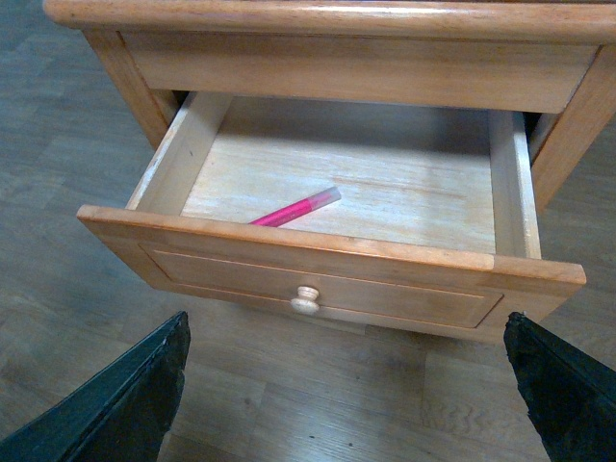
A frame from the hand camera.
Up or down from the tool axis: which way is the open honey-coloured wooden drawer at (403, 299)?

Down.

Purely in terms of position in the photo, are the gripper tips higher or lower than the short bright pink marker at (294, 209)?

Lower.

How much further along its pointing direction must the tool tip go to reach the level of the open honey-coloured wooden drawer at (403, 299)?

166 millimeters.

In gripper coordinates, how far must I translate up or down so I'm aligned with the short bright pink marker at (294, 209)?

Down: 109 millimeters.

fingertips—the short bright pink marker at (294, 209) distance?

311 millimeters.

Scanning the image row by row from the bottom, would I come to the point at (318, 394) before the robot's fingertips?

Yes.

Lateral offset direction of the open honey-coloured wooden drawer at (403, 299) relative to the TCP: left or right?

Right.

